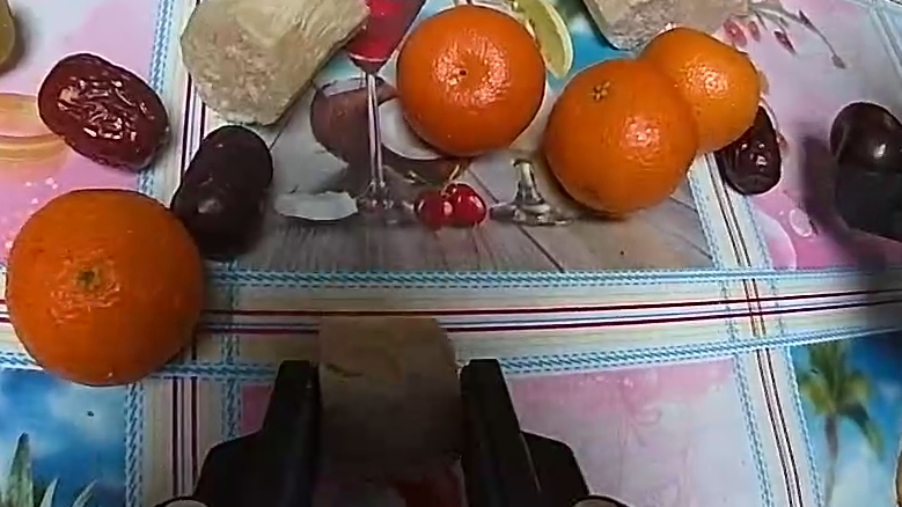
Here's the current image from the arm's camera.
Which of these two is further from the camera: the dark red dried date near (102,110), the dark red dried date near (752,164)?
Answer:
The dark red dried date near (752,164)
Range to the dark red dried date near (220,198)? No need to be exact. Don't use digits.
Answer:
Five inches
